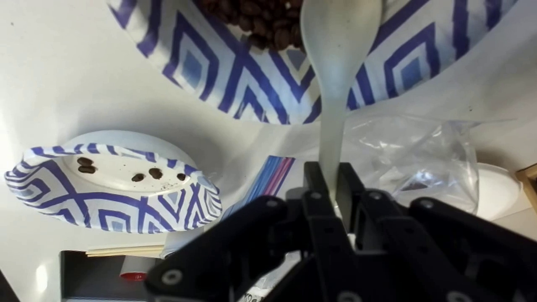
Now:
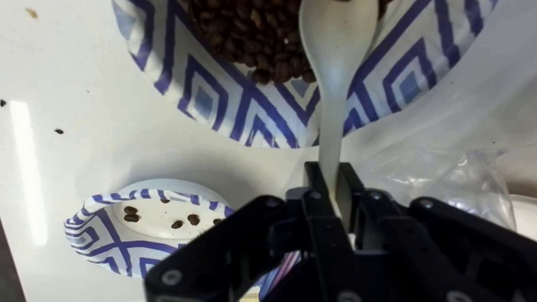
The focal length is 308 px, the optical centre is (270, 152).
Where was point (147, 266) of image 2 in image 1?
[108, 218]
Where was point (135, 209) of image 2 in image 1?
[90, 161]
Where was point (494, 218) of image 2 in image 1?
[460, 190]
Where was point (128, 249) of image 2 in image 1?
[85, 201]
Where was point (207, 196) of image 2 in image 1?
[166, 154]
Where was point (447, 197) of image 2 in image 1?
[417, 167]
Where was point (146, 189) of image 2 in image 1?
[93, 144]
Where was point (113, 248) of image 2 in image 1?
[67, 200]
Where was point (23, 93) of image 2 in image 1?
out of view
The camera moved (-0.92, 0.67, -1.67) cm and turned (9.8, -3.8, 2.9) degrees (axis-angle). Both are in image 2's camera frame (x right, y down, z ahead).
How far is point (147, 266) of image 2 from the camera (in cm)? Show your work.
Same point in image 1: (108, 218)
Lens distortion: small
Corrected for the turn = (108, 218) rotated by (-9.8, 3.8, -2.9) degrees = (130, 281)
Shift in x = 130 - 147 = -17 px
Pixels from centre = 130 - 270 = -140 px
Depth = (focal length * move right - pixels from centre * move ahead) / shift = (308 * (-0.92) - (-140) * (-1.67)) / (-17) = (-283.36 - 233.8) / (-17) = -517.16 / (-17) = 30.4 cm
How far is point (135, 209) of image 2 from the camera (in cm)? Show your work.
Same point in image 1: (90, 161)
Lens distortion: small
Corrected for the turn = (90, 161) rotated by (-9.8, 3.8, -2.9) degrees = (115, 222)
Shift in x = 115 - 135 = -20 px
Pixels from centre = 115 - 270 = -155 px
Depth = (focal length * move right - pixels from centre * move ahead) / shift = (308 * (-0.92) - (-155) * (-1.67)) / (-20) = (-283.36 - 258.85) / (-20) = -542.21 / (-20) = 27.1 cm
